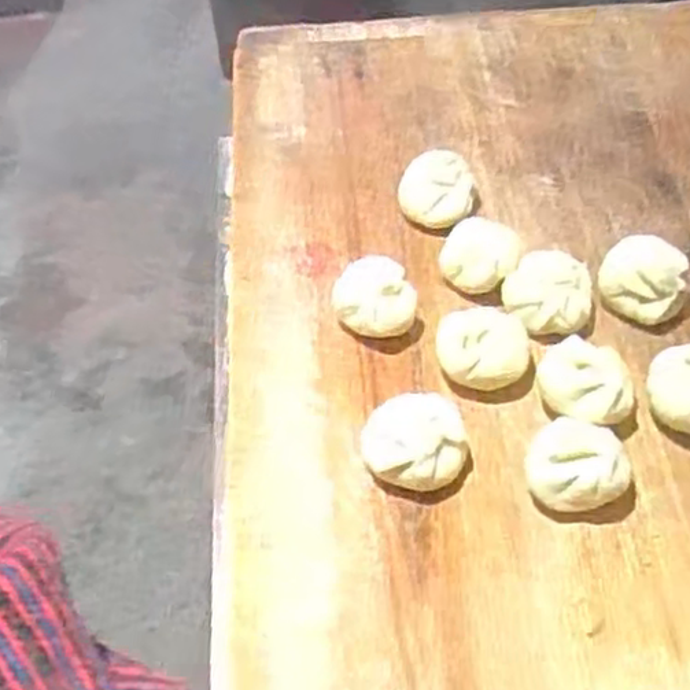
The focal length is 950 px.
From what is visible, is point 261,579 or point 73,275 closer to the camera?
point 261,579

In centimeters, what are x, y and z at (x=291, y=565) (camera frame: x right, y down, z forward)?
(-2.7, 11.0, 48.5)

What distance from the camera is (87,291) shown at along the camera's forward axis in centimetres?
190.5

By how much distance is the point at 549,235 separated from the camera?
24.57 inches

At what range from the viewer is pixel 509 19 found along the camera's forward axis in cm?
79.4

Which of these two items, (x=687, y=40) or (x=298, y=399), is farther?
(x=687, y=40)

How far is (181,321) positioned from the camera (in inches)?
70.66

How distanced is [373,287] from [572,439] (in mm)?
146

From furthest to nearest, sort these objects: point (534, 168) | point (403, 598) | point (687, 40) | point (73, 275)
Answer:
point (73, 275) > point (687, 40) > point (534, 168) > point (403, 598)

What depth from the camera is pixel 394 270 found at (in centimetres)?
55.9

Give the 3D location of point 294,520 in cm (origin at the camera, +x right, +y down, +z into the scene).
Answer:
(-2.6, 9.1, 50.1)

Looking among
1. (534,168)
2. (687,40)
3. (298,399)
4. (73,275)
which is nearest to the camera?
(298,399)

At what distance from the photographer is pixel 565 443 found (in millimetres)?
486

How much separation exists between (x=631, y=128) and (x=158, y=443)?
1.136 metres

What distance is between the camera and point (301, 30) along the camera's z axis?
2.630 ft

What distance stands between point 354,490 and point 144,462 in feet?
3.856

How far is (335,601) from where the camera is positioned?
0.474m

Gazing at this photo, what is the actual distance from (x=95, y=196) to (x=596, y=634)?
6.049ft

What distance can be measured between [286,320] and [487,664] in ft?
0.781

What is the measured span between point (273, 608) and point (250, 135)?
383mm

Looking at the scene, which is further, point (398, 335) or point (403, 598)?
point (398, 335)

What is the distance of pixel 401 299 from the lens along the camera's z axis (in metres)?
0.556

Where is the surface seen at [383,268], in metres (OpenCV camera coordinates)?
(0.023, -0.046, 0.560)
